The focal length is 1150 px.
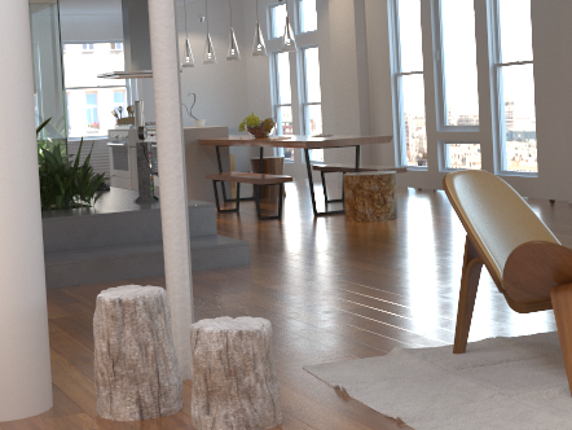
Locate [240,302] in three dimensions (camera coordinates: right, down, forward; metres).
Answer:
(-0.24, 0.46, 6.13)

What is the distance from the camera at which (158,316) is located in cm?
395

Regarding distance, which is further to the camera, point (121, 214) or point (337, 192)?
point (337, 192)

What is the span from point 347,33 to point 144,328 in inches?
420

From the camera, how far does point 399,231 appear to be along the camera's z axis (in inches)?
354

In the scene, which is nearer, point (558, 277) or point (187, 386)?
point (558, 277)

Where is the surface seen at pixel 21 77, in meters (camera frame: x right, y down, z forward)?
(-0.92, -0.48, 3.97)

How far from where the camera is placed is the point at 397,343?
16.0ft

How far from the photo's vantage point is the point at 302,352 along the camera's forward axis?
4.81 meters

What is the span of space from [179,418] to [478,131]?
8519 mm

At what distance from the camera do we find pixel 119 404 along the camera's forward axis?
3.92 m

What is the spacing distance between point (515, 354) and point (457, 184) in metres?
0.72

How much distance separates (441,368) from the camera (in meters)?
4.33

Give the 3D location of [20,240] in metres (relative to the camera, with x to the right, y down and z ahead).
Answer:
(-0.92, 0.09, 3.99)

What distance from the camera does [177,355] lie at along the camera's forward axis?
4441mm

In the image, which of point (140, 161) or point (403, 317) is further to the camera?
point (140, 161)

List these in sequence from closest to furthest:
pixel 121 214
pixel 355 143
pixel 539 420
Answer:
pixel 539 420, pixel 121 214, pixel 355 143

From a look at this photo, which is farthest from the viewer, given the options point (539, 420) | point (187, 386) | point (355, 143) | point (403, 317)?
point (355, 143)

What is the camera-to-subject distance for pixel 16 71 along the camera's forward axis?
13.0ft

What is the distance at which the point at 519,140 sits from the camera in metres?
11.4

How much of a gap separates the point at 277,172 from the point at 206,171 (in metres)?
0.80

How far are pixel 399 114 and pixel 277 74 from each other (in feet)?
12.1

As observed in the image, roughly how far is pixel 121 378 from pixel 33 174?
776 mm
